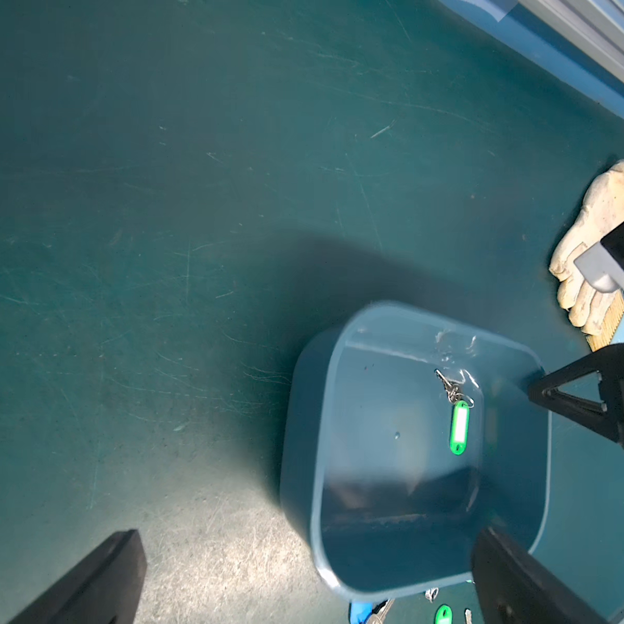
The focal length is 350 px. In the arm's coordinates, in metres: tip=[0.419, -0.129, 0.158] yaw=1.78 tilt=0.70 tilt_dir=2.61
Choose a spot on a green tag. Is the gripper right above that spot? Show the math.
Green tag: pixel (458, 427)
Where the gripper would land: (194, 419)
Gap right in the image ≈ 0.244 m
Gap up in the image ≈ -0.032 m
Image right, in the arm's axes = (cos(yaw), sin(yaw)) = (cos(1.78), sin(1.78)) = (-0.208, 0.978)
Image up, in the arm's axes = (-sin(yaw), cos(yaw)) = (-0.978, -0.208)
Move = gap right × image right + gap up × image up = 0.244 × (-0.208, 0.978) + (-0.032) × (-0.978, -0.208) = (-0.019, 0.245) m
New position = tip + move = (0.419, -0.129) + (-0.019, 0.245) = (0.400, 0.116) m
Distance to move = √((-0.019)² + 0.245²) = 0.246 m
Lined up (within 0.02 m)? 0.246 ≥ 0.02, so no
